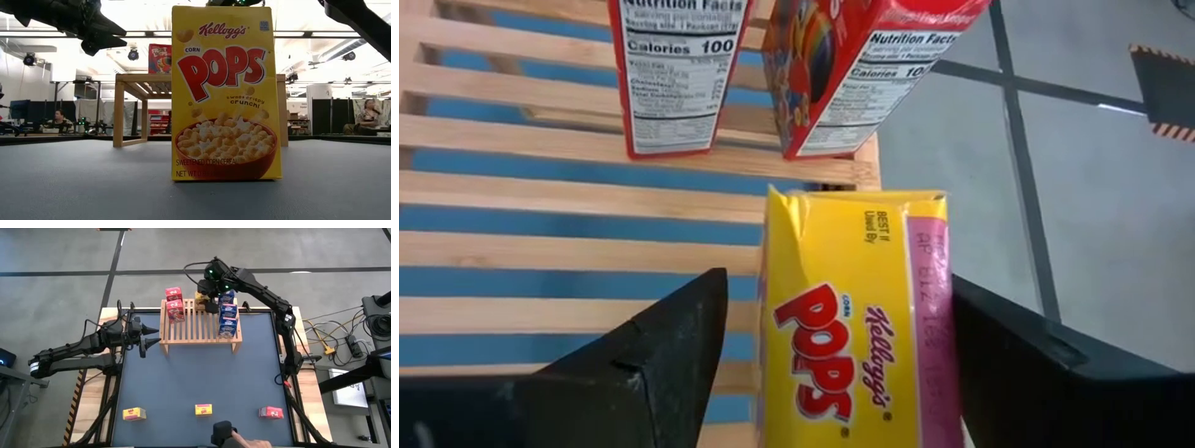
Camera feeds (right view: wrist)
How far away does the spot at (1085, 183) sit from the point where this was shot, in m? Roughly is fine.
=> around 1.75 m
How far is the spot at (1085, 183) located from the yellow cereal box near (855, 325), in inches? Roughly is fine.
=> around 82 in
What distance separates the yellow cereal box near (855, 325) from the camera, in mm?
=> around 84 mm
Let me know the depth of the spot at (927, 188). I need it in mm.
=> around 1511 mm
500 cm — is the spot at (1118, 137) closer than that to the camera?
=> yes
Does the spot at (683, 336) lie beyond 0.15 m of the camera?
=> no
